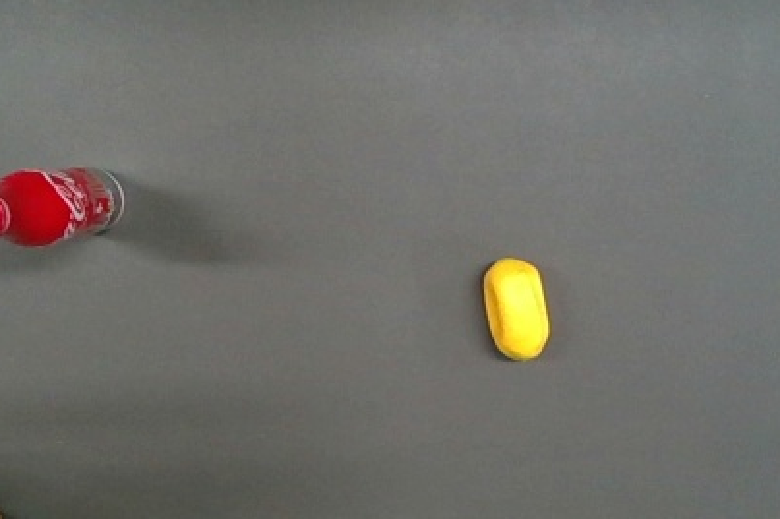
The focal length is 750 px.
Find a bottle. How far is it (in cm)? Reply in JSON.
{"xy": [31, 208], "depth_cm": 46.0}
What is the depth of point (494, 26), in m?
0.573
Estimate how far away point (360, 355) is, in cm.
62.1
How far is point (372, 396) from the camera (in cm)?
62.8
